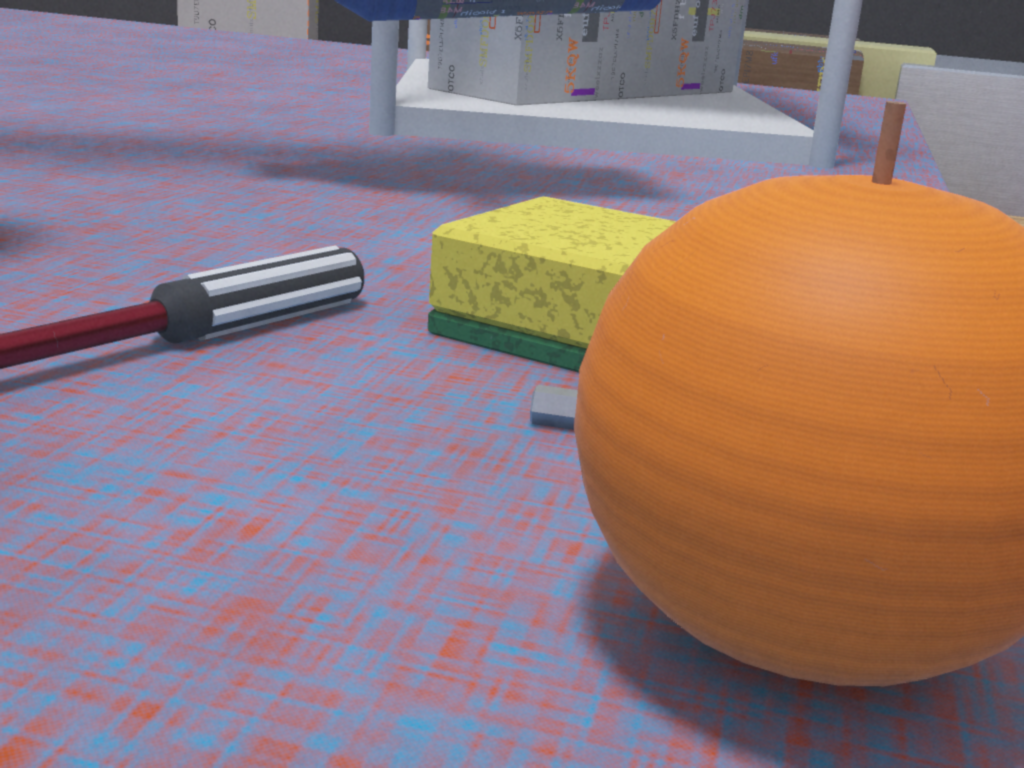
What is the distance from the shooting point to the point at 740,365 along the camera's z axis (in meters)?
0.132

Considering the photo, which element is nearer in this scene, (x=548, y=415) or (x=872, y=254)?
(x=872, y=254)

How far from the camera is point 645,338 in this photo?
14.3 cm

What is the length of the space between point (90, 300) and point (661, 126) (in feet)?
1.177

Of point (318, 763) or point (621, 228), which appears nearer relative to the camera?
point (318, 763)

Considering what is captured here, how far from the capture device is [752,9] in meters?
3.014

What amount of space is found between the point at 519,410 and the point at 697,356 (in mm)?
114

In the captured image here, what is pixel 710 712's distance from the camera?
153 millimetres

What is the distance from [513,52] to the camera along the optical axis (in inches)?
23.96

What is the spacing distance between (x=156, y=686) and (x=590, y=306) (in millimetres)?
144

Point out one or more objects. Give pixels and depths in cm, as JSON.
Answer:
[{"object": "screwdriver", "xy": [204, 305], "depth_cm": 26.6}]

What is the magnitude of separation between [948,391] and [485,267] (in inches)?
6.39

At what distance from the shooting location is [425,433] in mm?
232

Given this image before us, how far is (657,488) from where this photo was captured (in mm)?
140

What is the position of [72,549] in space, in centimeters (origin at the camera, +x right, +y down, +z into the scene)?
(-6.8, 2.5, 18.0)

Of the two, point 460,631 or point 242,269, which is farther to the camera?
point 242,269

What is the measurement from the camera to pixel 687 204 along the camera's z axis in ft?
1.552

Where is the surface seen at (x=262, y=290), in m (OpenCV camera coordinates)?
(-0.060, -0.022, 0.279)
